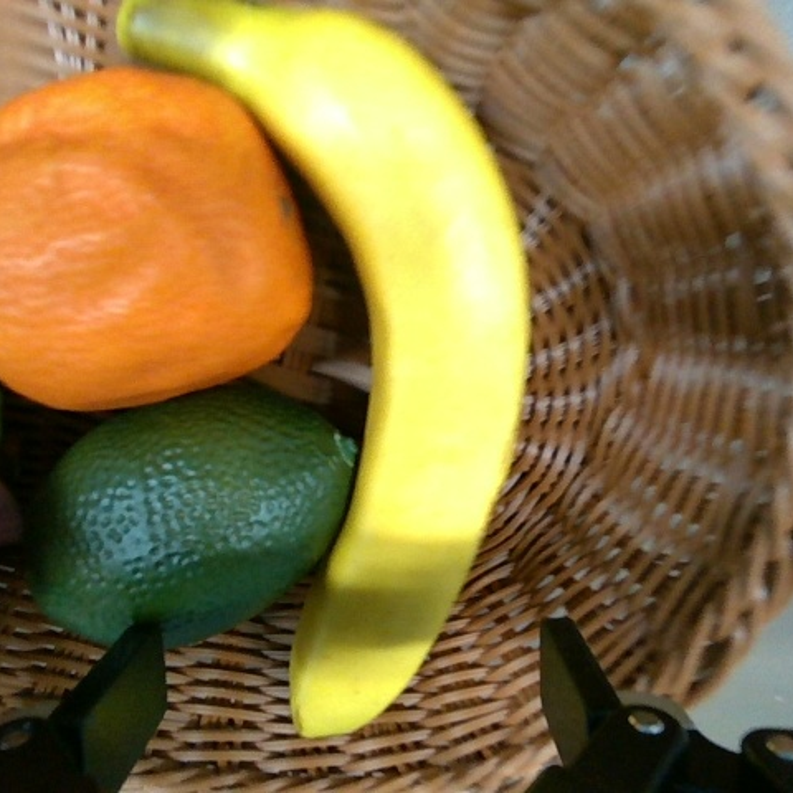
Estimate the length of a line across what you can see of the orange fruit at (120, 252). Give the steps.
Physical size ≈ 6.2 cm
Opposite edges: (69, 78), (163, 396)
Size in the image = √((163 − 69)² + (396 − 78)²) = 332 px
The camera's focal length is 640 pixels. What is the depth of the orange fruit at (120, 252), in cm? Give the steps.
Distance = focal length × physical size ÷ size in the image = 640 × 6.2 ÷ 332 = 12.0 cm
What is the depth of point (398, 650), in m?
0.165
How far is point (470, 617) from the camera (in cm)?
19.6
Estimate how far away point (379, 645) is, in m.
0.164
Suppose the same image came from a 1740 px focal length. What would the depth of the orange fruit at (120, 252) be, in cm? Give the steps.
Distance = focal length × physical size ÷ size in the image = 1740 × 6.2 ÷ 332 = 32.5 cm
